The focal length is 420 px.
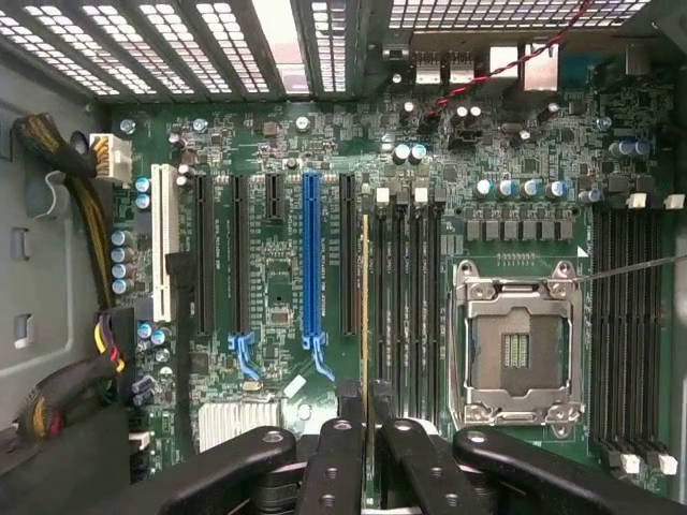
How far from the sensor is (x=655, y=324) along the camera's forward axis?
241 mm

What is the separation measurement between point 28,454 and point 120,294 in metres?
0.101

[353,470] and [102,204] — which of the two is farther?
[102,204]

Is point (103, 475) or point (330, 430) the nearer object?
point (330, 430)

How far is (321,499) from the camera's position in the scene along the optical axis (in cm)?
7.5

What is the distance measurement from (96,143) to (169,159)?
0.126 feet

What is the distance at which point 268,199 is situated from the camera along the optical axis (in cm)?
23.6

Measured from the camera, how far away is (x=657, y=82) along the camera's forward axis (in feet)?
0.794

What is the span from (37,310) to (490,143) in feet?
0.819

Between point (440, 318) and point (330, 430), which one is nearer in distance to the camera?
point (330, 430)

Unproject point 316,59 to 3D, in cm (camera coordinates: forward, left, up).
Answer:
(19.2, 1.2, 9.3)

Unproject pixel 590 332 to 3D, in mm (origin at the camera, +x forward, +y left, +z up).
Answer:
(244, -145, -40)

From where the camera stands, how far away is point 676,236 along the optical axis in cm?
24.3

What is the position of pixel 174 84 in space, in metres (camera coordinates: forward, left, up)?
(0.219, 0.088, 0.093)

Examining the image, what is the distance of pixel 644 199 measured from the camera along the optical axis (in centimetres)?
22.2

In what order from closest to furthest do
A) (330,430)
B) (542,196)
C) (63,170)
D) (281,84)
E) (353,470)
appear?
1. (353,470)
2. (330,430)
3. (63,170)
4. (281,84)
5. (542,196)

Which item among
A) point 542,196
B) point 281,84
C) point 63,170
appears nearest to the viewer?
point 63,170

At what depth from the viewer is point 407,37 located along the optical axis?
0.686 ft

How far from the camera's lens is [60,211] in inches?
7.97

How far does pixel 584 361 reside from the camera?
9.60 inches

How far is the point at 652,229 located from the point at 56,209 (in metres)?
0.315

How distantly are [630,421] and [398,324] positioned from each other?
14.5 centimetres

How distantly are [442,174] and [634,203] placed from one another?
102 mm
